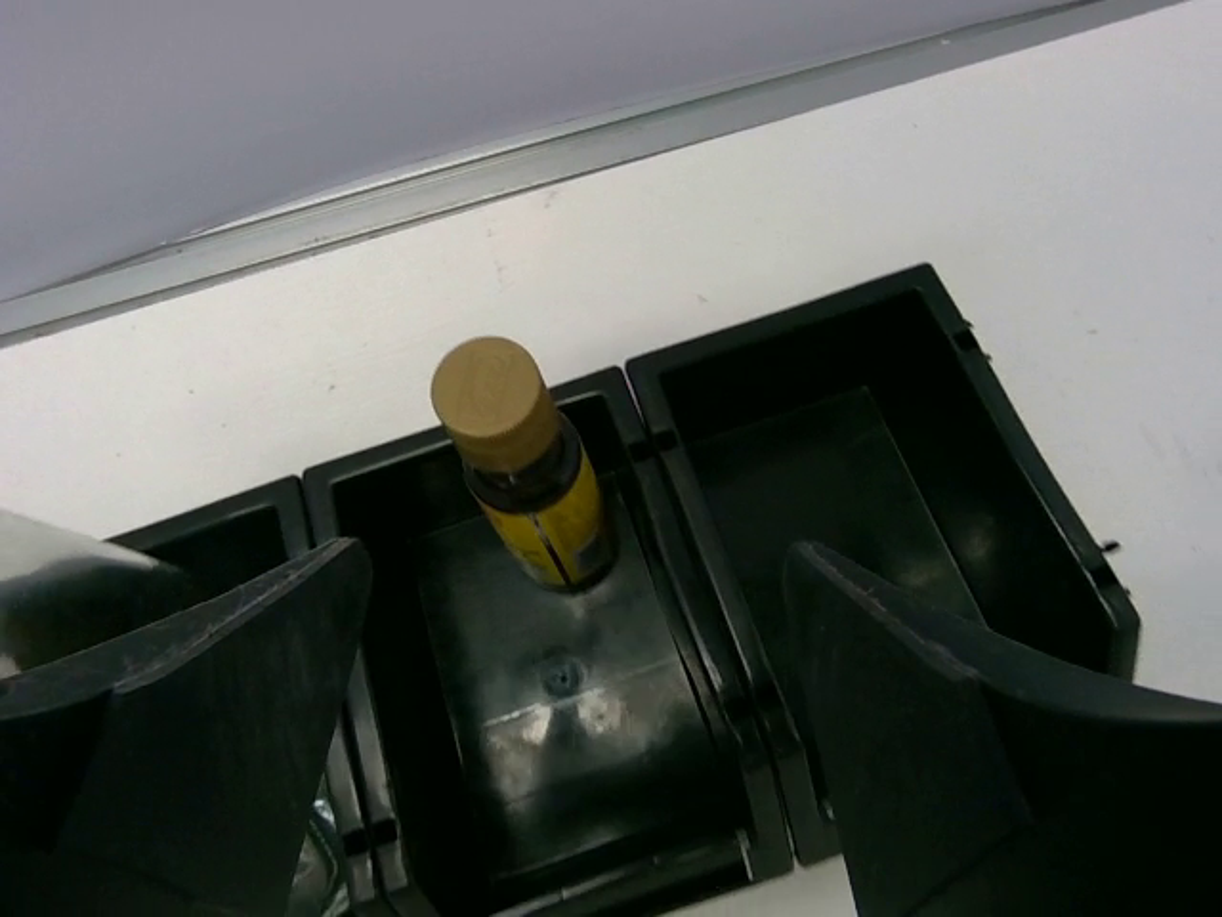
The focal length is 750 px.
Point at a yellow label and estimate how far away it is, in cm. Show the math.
Position in the image: (562, 545)
Edges: (515, 551), (600, 508)
Size in the image = √((600 − 515)² + (551 − 508)²) = 95 px
Real size ≈ 3.3 cm
Distance from the camera = focal length × real size ÷ size in the image = 750 × 3.3 ÷ 95 = 26.1 cm
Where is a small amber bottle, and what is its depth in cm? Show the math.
Position in the image: (531, 482)
Edges: (474, 494), (576, 434)
Size in the image = √((576 − 474)² + (494 − 434)²) = 118 px
Real size ≈ 3.5 cm
Distance from the camera = focal length × real size ÷ size in the image = 750 × 3.5 ÷ 118 = 22.2 cm
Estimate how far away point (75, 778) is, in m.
0.069
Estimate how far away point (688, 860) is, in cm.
24.5
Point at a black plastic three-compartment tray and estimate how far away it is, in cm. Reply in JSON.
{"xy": [600, 749], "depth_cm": 29.6}
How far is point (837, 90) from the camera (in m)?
0.409
